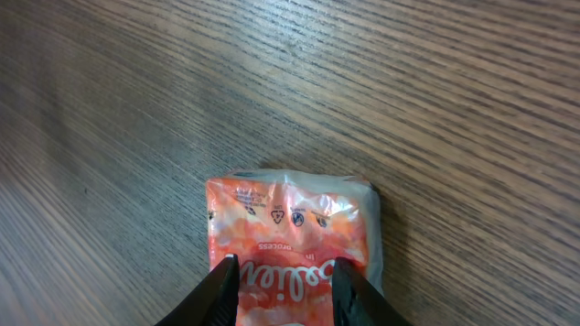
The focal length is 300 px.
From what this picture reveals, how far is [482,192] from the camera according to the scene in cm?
9.0

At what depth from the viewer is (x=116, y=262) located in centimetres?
17.8

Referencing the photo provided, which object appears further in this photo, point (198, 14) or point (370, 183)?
point (198, 14)

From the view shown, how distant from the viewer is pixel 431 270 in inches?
3.88

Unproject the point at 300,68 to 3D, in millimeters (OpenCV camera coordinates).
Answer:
(4, -35, 111)

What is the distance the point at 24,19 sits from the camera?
0.630ft

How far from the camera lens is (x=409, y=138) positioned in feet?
0.318

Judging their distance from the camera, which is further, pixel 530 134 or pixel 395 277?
pixel 395 277

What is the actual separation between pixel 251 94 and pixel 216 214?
0.168 ft

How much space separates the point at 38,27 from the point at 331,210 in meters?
0.223

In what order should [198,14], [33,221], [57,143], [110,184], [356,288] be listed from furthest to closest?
[33,221], [57,143], [110,184], [198,14], [356,288]

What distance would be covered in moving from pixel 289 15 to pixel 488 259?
0.106 metres

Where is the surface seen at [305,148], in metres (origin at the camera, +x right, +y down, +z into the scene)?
(0.006, -0.005, 0.114)

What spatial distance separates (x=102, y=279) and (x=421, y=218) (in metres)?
0.194

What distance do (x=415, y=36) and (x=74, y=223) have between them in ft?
0.734

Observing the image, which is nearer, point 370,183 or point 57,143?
point 370,183

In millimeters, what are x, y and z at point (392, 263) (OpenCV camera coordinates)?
(36, 35, 104)

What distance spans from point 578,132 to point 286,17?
9.6 cm

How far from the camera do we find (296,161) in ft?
0.381

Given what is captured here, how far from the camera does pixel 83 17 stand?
16.5 centimetres

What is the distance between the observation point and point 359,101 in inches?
4.05

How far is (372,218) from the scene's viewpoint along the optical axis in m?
0.094

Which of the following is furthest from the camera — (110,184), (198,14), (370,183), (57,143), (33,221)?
(33,221)
